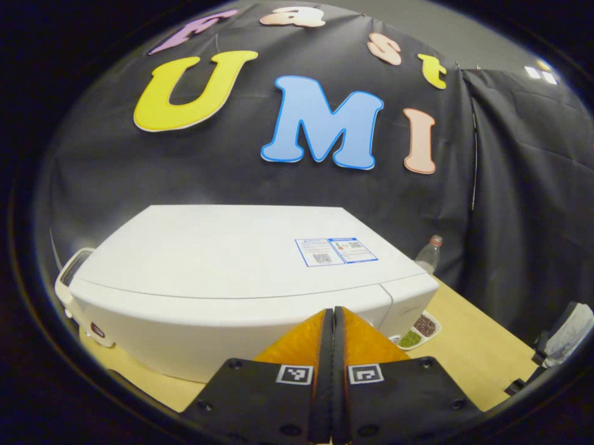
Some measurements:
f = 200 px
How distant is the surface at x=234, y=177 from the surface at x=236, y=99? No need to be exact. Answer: 24 centimetres
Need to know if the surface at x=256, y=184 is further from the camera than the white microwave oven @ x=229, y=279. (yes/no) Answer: yes
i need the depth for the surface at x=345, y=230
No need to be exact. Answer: 29 centimetres
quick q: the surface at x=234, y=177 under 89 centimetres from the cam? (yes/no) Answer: yes
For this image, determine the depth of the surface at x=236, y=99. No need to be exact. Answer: 41 centimetres
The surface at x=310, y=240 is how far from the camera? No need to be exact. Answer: 26 centimetres
